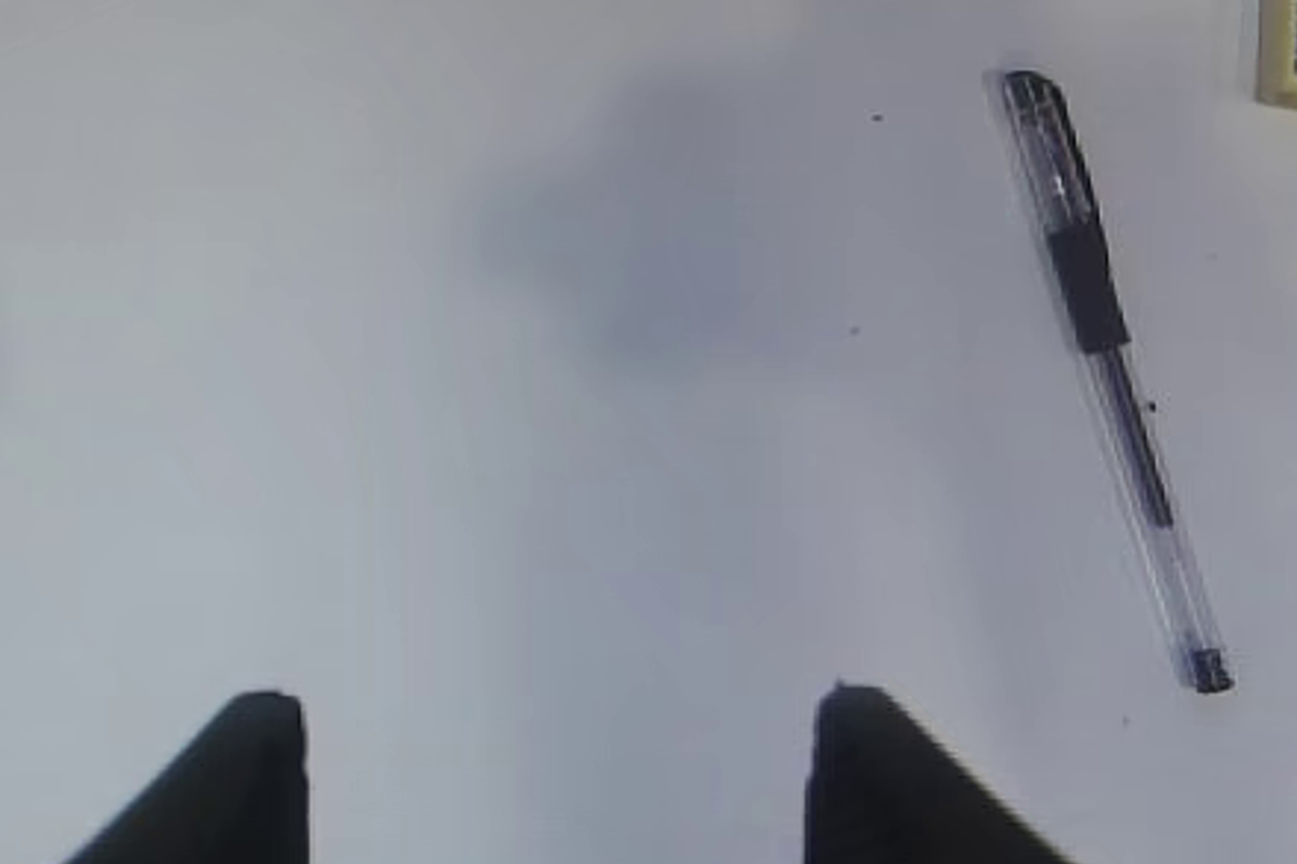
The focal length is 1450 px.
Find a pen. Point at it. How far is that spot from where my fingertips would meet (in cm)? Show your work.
Where the fingertips would meet: at (560, 793), depth ≈ 12.0 cm
Pen: at (1042, 122), depth ≈ 34.3 cm
Ahead = object depth - fingertip depth = 34.3 - 12.0 = 22.3 cm
Right of the fingertips ≈ 11.8 cm
Down from the fingertips ≈ -10.0 cm
Total distance = √(ahead² + right² + down²) = √(22.3² + 11.8² + (-10.0)²) = 27.1 cm
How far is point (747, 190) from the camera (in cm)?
33.7
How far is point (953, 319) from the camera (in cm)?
34.2
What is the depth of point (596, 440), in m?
0.327
